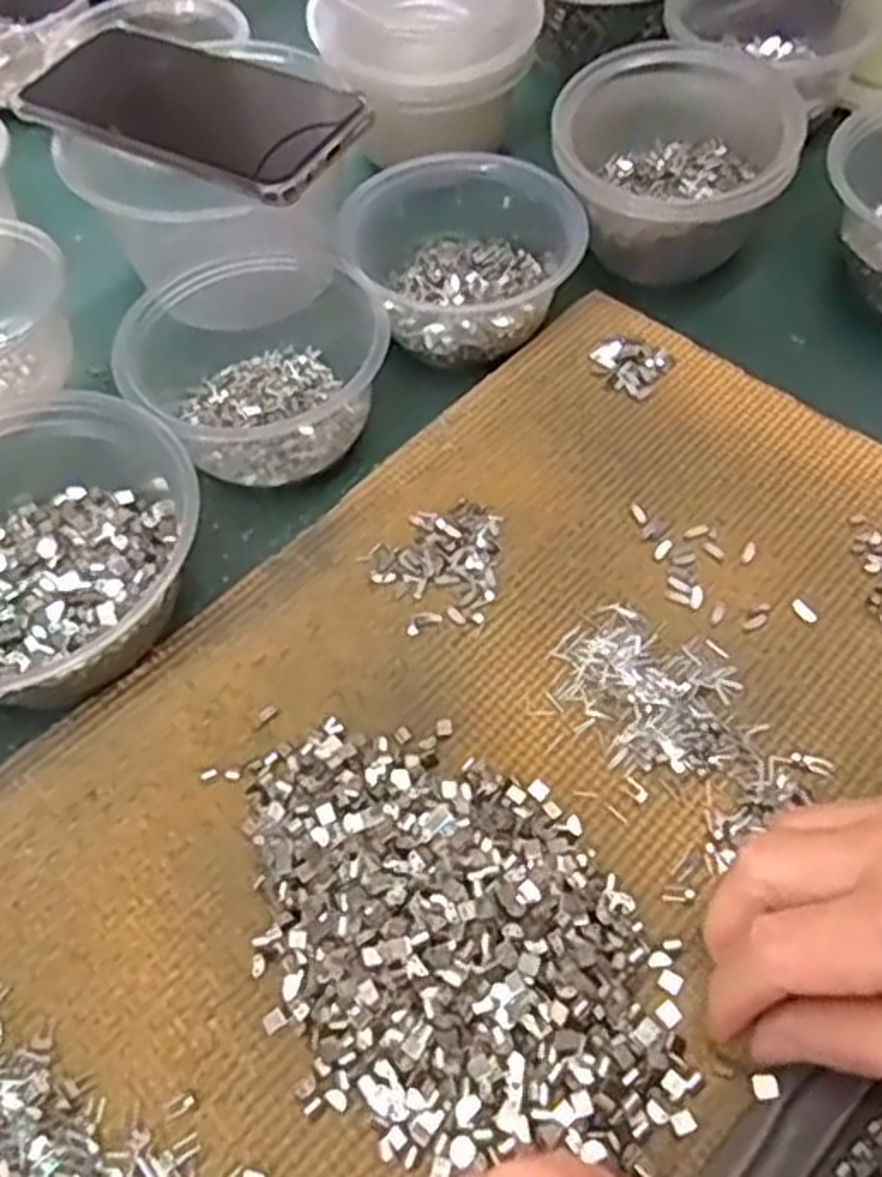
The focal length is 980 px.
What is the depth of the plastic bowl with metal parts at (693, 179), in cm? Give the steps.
Edges: (550, 137), (806, 137)
Physical size ≈ 13.0 cm
Size in pixels = 806 - 550 = 256 px
Distance from the camera = focal length * physical size / size in pixels = 980 * 13.0 / 256 = 49.8 cm
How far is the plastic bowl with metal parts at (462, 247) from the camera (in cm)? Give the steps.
Edges: (337, 244), (589, 244)
Physical size ≈ 12.4 cm
Size in pixels = 589 - 337 = 252 px
Distance from the camera = focal length * physical size / size in pixels = 980 * 12.4 / 252 = 48.2 cm
